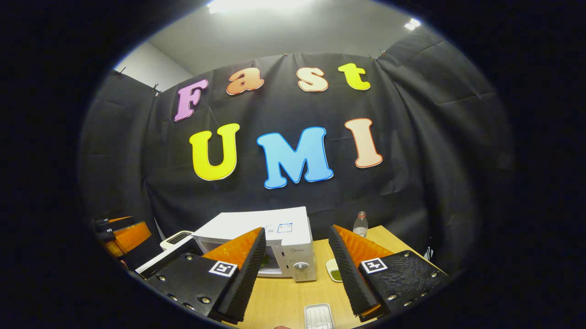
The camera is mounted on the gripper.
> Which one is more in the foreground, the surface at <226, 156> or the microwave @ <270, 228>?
The microwave @ <270, 228>.
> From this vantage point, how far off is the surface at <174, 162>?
0.641 m.
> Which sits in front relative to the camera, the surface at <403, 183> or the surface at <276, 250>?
The surface at <276, 250>.
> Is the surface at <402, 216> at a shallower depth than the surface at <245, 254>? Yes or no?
No.
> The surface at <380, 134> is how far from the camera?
0.716 m.
